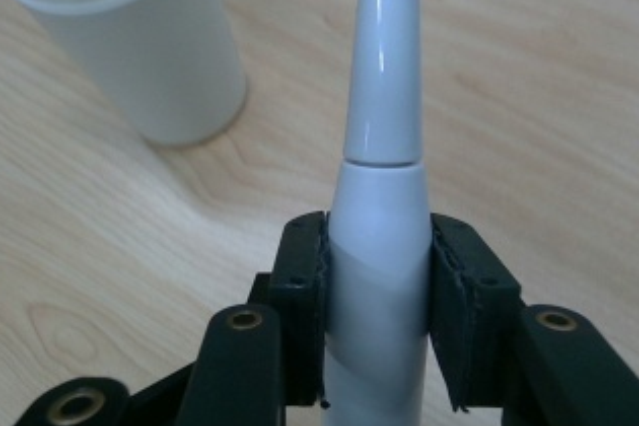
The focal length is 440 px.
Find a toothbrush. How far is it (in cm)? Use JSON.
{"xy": [378, 216], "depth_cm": 8.5}
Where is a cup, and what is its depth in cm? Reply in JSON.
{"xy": [140, 29], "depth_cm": 16.7}
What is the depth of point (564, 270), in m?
0.204
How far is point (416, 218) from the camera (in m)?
0.087
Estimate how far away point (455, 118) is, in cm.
24.0
